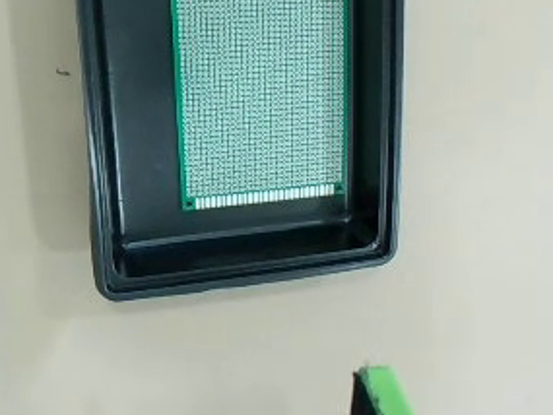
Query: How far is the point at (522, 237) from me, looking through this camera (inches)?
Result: 15.2
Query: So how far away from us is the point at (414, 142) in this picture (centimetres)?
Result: 34.4
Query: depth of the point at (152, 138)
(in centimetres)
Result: 30.2
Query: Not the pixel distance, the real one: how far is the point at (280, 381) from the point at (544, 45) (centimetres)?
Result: 22.7
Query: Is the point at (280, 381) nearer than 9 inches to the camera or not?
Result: Nope.
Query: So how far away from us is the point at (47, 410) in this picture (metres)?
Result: 0.340
